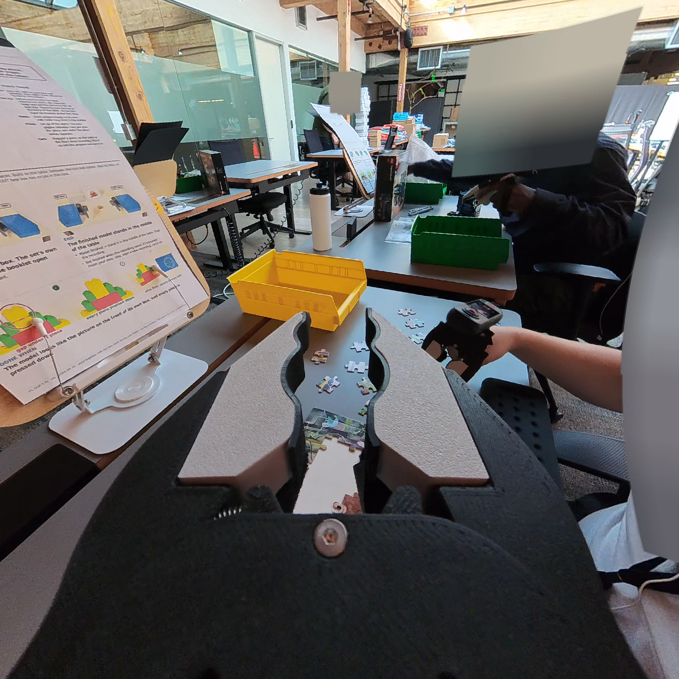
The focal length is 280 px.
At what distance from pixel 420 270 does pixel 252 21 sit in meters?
6.589

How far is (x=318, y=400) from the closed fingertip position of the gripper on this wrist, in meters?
0.378

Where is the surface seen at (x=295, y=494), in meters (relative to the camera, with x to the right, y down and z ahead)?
(-0.059, 0.206, 0.380)

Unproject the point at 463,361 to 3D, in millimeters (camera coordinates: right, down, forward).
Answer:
(195, 34, 449)

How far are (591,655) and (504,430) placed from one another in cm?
4.0

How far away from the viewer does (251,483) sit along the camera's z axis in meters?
0.065

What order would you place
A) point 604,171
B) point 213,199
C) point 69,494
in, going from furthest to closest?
point 213,199
point 604,171
point 69,494

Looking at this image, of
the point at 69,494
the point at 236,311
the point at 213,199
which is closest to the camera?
the point at 69,494

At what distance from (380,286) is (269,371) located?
2.866ft

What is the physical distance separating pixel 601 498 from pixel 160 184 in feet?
7.577

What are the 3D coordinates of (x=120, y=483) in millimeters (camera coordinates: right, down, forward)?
(-48, 32, 63)

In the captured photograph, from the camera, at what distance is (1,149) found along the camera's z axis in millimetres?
329

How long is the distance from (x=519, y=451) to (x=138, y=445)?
53.8 centimetres

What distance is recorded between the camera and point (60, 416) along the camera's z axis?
0.488 m

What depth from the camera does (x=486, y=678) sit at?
0.037 metres

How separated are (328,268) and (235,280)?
249 millimetres

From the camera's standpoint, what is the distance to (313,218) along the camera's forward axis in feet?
3.258

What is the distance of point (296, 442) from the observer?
72mm

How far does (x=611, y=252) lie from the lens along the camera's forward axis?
0.944 metres

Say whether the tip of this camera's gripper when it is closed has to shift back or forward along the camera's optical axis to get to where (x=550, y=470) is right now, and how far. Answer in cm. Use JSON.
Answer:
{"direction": "forward", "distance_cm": 22.5}

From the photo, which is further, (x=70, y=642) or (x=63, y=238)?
(x=63, y=238)

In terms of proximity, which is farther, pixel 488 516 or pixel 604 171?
pixel 604 171

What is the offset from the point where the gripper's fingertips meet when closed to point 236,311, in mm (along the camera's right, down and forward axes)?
(-274, -59, 604)

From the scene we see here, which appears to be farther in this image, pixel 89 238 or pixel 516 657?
pixel 89 238

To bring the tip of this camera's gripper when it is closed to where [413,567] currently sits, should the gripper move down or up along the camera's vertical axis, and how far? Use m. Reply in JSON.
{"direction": "down", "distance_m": 0.052}

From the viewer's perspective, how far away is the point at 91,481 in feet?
1.313

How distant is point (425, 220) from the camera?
1.029 meters
